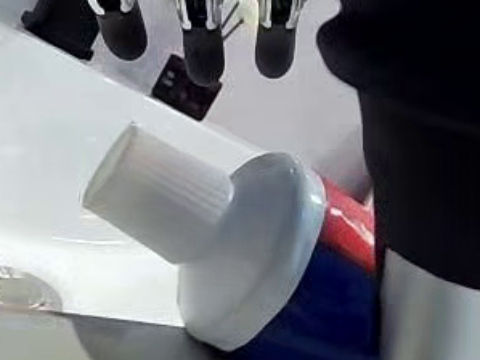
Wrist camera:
Input: For my lab report, what is the width of the white cap at (180, 196)? Answer in a sentence.
Output: I'd estimate 31 mm.
Input: Estimate how far from the lens the white cap at (180, 196) is. Answer in a sentence.
Output: The white cap at (180, 196) sits about 113 mm away.
